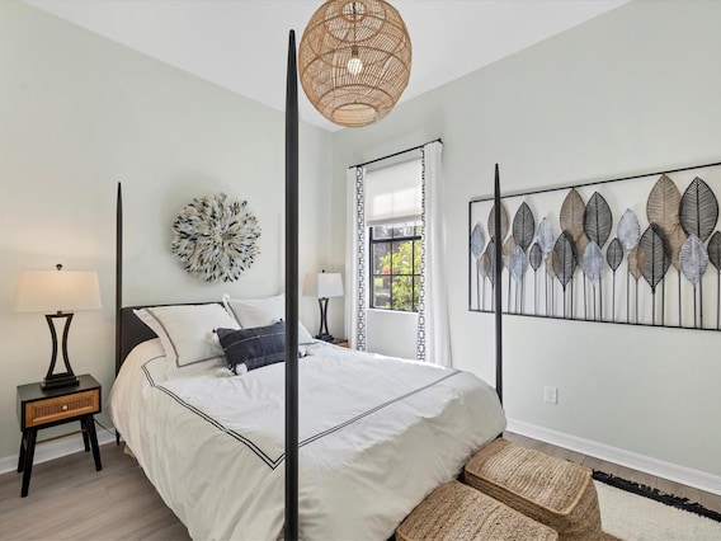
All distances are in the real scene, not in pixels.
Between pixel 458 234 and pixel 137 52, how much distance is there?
3.11m

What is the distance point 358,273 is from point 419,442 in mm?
2687

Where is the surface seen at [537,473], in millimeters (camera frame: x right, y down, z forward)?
(759, 874, 1615)

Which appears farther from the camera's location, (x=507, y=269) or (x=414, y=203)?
(x=414, y=203)

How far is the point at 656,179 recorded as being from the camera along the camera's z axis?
8.00ft

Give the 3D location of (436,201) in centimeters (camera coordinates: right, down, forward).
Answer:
(69, -64, 343)

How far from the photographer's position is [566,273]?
2.76 metres

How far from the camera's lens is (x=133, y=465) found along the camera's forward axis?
7.75 feet

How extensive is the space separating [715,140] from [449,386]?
2.17 m

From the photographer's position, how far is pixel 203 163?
330cm

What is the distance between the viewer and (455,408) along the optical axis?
6.00 feet

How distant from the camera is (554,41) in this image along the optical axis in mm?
2890

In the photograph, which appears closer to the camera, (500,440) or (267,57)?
(500,440)

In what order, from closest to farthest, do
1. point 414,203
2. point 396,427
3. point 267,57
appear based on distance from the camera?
point 396,427
point 267,57
point 414,203

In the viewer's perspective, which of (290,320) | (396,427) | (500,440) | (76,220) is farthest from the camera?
(76,220)

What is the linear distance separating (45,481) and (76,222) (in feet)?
5.58

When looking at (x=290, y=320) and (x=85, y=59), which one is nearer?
(x=290, y=320)

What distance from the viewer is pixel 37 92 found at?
2400 mm

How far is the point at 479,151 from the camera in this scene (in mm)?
3268

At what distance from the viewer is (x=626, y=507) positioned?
2.09 m

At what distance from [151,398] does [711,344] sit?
3.29m

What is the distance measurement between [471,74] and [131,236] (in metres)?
3.22

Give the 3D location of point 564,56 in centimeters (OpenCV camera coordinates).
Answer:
(154, -162, 285)
